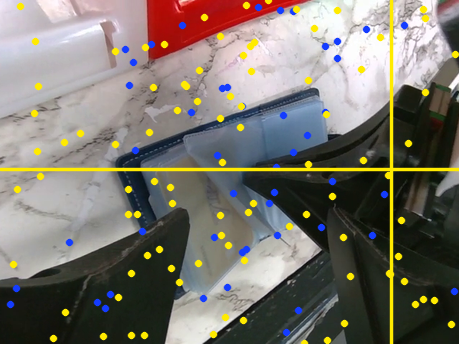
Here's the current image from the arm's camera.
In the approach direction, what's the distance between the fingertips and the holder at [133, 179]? Measured along the approach axis, the fingertips are short of the holder at [133, 179] by 29 millimetres.
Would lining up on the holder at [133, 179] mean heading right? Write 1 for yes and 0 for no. 0
